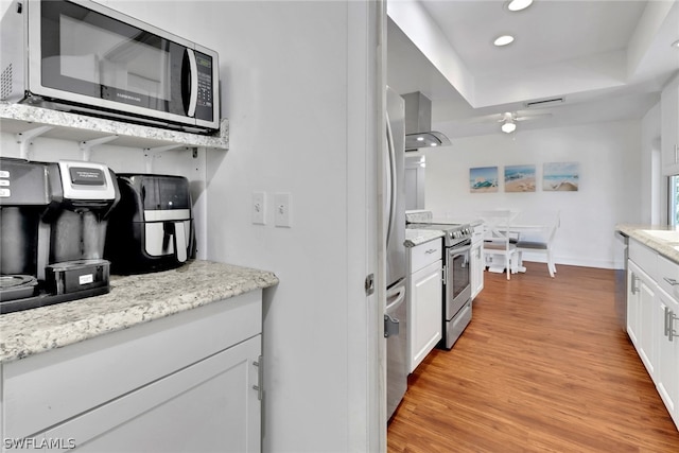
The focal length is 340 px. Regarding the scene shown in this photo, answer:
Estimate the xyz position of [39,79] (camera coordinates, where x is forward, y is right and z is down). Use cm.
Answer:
(83, -74, -37)

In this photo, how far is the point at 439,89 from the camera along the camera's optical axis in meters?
3.27

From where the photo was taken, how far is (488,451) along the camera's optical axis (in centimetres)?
153

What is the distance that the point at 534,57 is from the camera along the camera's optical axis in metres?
3.30

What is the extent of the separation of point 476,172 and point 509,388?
17.1ft

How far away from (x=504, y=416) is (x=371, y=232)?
1493 mm

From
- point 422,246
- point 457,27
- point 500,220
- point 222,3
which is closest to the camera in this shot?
point 222,3

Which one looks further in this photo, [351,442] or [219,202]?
[219,202]

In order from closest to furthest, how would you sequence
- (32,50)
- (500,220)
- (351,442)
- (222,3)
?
(32,50) → (351,442) → (222,3) → (500,220)

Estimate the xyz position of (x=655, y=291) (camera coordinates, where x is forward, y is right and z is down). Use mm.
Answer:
(1855, 1747, 358)

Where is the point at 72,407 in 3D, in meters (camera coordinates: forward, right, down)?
(0.71, -0.56, 0.38)

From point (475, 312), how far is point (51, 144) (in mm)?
3488

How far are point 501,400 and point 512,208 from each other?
5.11 m

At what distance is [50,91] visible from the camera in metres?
0.85

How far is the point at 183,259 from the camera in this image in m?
1.19

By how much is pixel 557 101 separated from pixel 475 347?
2806mm

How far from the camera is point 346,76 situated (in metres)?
0.98

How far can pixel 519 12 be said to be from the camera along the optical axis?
8.34 feet

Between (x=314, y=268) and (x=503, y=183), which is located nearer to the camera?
(x=314, y=268)

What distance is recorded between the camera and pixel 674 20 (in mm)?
2088

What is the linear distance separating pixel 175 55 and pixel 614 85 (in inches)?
152

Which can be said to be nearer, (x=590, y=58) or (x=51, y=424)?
(x=51, y=424)

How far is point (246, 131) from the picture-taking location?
4.05ft
